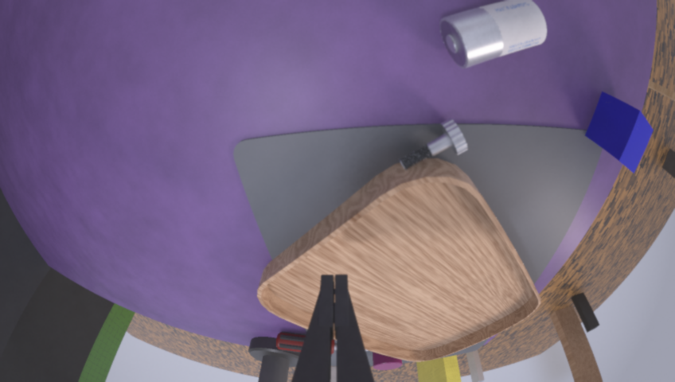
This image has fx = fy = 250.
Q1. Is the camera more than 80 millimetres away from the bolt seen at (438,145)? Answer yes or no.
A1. Yes

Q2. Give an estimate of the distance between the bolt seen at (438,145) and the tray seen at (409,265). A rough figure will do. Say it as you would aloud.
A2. One hundred nine millimetres

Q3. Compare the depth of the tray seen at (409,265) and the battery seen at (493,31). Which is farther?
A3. The tray

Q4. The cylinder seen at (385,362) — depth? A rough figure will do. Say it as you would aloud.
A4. Two hundred eighty-seven millimetres

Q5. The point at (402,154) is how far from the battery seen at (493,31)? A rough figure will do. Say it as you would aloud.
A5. Eighty-four millimetres

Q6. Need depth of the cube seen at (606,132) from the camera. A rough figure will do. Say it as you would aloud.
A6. Ninety-six millimetres

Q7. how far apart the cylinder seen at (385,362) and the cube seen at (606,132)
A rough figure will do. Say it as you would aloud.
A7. Three hundred sixty millimetres

